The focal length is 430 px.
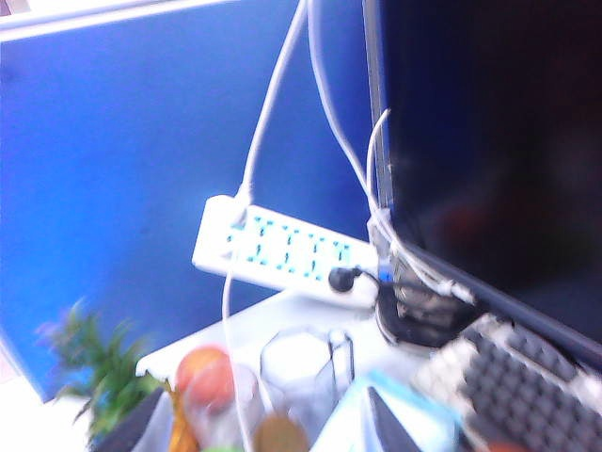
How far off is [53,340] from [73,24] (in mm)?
322

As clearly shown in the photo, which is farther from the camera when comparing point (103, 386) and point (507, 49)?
point (103, 386)

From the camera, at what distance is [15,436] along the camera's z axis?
54.5cm

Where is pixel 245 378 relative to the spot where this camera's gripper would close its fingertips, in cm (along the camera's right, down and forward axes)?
(-5.9, 13.3, 38.0)

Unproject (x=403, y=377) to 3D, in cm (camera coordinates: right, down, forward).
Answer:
(12.2, 19.0, 53.5)

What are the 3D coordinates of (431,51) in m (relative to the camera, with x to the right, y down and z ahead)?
(0.097, -0.134, 0.333)

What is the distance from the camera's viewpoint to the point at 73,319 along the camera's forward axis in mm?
382

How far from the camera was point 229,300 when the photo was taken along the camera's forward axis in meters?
0.683

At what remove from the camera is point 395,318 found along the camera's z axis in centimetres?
58.2

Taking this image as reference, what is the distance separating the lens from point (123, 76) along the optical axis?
48.8cm

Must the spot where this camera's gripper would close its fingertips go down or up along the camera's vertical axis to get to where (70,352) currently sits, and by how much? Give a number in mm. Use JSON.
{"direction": "down", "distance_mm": 75}

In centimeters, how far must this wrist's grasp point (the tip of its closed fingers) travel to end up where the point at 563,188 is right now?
26.7

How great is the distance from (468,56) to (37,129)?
43.4cm

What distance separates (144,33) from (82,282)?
313 millimetres

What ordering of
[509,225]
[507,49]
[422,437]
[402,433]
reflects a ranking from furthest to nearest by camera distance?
[422,437] > [509,225] > [507,49] > [402,433]

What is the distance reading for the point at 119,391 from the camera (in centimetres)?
38.6

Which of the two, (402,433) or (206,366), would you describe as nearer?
(402,433)

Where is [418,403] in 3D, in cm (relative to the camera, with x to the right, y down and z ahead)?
(11.7, 18.8, 45.1)

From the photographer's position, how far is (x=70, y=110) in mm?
472

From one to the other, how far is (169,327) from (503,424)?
45.7cm

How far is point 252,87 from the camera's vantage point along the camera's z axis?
0.572m

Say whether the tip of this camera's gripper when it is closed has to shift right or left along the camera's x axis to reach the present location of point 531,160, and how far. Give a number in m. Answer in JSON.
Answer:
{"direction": "right", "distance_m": 0.164}

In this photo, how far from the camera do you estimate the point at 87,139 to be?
0.491 meters

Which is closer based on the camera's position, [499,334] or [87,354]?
[87,354]

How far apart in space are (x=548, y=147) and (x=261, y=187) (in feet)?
1.386

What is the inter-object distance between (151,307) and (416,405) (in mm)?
381

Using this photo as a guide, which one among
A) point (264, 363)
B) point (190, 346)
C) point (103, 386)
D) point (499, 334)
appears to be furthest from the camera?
point (190, 346)
